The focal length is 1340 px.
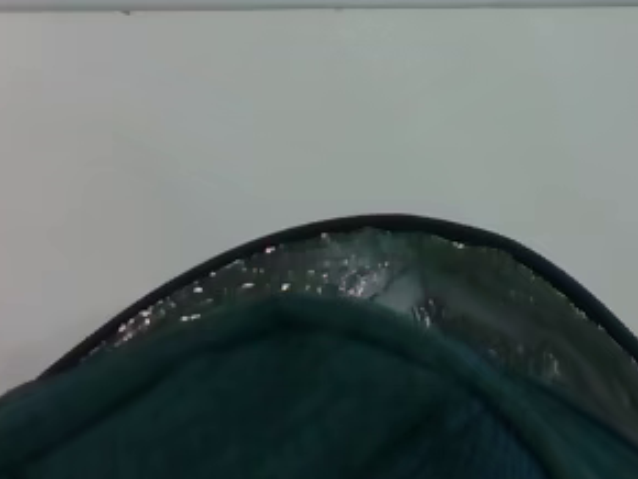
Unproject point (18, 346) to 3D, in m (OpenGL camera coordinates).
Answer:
(-0.093, -0.033, -0.426)

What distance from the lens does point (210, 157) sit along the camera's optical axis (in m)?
0.529

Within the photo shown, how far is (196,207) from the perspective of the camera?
0.509 meters

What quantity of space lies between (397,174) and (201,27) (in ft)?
0.356

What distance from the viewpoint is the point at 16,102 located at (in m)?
0.484

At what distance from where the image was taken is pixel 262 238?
1.689ft

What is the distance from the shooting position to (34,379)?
0.422 meters

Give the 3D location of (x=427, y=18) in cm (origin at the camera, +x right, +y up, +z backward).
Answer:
(5.6, 11.5, -68.7)

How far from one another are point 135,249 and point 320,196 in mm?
104

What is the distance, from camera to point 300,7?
2.040 ft

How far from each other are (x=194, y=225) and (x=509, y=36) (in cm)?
29.1

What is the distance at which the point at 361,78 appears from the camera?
62.3cm

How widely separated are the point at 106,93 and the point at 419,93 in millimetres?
184

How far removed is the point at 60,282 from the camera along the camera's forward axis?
0.450 meters

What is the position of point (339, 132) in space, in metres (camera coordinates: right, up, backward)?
(0.009, 0.047, -0.589)

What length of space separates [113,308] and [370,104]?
20.3 cm

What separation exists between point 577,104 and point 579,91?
0.013 meters

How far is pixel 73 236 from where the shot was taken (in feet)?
1.526
